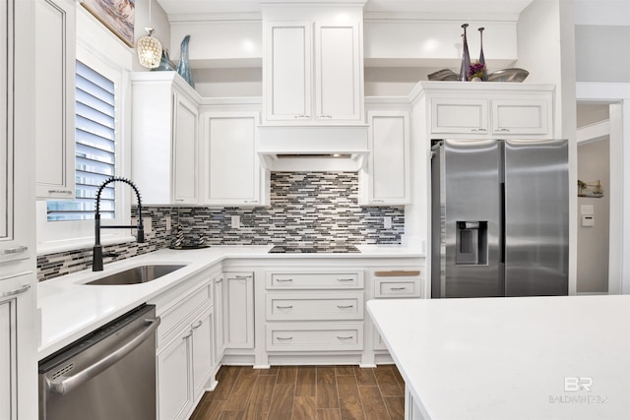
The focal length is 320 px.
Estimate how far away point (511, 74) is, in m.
2.582
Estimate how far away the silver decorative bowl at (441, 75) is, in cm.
257.8
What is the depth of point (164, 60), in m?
2.431
